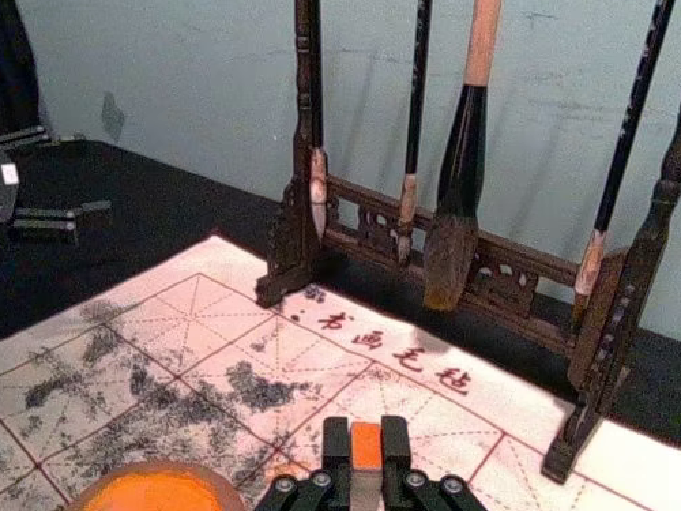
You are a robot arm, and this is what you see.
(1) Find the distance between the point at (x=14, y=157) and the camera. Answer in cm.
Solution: Approximately 38.1 centimetres.
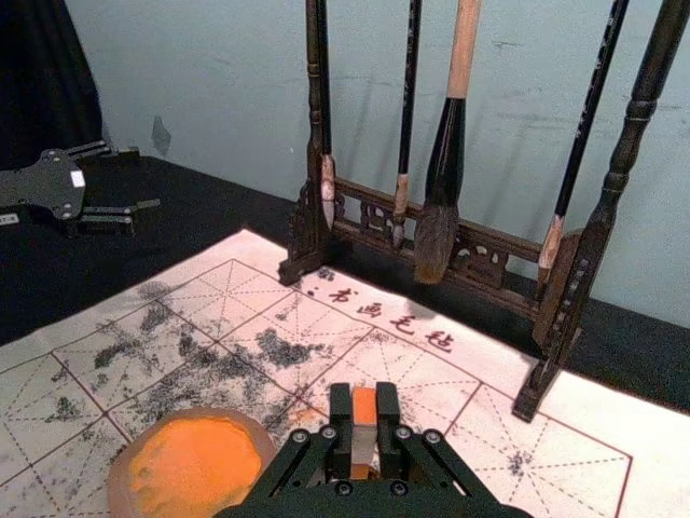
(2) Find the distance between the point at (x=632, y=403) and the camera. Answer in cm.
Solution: Approximately 30.0 centimetres.
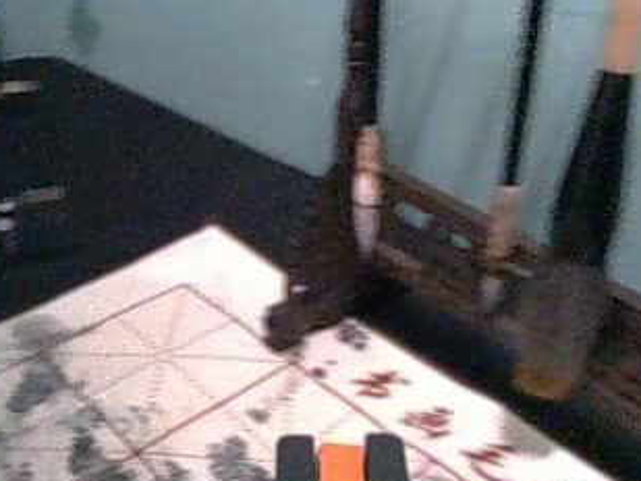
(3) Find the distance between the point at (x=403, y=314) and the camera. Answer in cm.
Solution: Approximately 48.0 centimetres.
